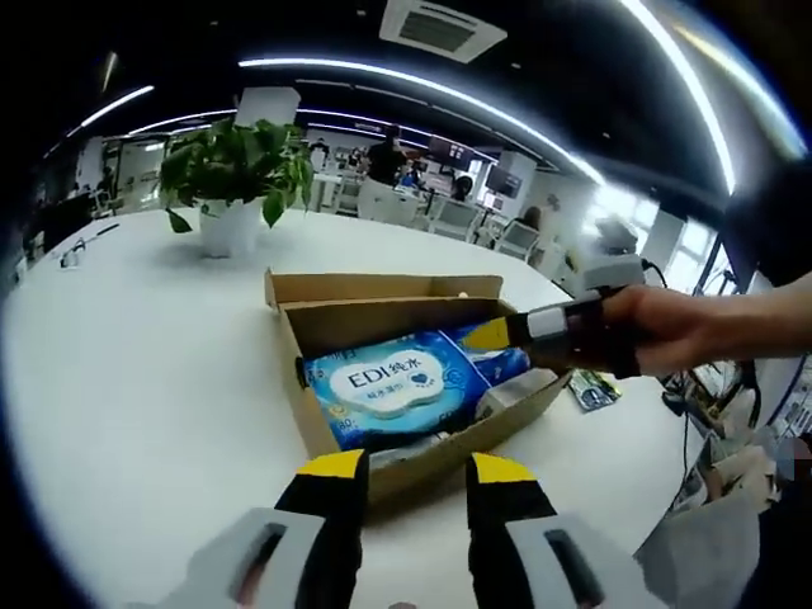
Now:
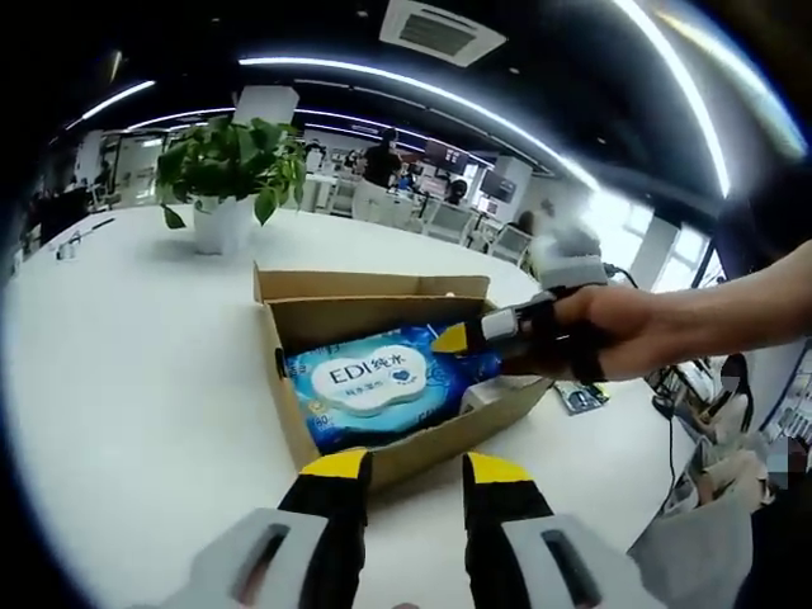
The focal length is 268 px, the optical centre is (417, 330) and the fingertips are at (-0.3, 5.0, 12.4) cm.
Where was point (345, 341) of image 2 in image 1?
[361, 347]
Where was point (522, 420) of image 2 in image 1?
[537, 420]
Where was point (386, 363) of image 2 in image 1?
[403, 367]
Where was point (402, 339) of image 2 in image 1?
[416, 344]
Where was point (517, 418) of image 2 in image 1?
[533, 417]
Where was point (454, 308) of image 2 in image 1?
[468, 310]
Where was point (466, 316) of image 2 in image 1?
[480, 317]
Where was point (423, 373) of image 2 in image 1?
[439, 375]
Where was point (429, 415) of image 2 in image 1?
[448, 416]
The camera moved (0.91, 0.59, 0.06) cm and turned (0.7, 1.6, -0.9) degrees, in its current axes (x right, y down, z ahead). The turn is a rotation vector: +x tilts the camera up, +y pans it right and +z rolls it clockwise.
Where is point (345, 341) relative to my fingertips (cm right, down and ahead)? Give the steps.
Match in image 1: (361, 347)
Lens distortion: small
Without the rotation = (361, 347) rotated by (-0.7, -1.6, 0.9) degrees = (353, 349)
Parallax in x = 353 - 345 = 8 px, too small to triangulate
Estimated depth ≈ 27.6 cm
Right of the camera ≈ -7.6 cm
Down from the camera ≈ 1.2 cm
From the fingertips = (right, down, depth) - fingertips = (-7.6, 1.2, 27.6) - (-0.3, 5.0, 12.4) = (-7.3, -3.8, 15.2) cm
Between the fingers? no
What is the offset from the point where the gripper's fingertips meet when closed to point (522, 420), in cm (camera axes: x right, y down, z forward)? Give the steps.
Match in image 1: (537, 420)
Lens distortion: too large to triangulate
Estimated depth ≈ 31.7 cm
Right of the camera ≈ 13.6 cm
Down from the camera ≈ 11.8 cm
From the fingertips = (right, down, depth) - fingertips = (13.6, 11.8, 31.7) - (-0.3, 5.0, 12.4) = (13.9, 6.8, 19.3) cm
Between the fingers? no
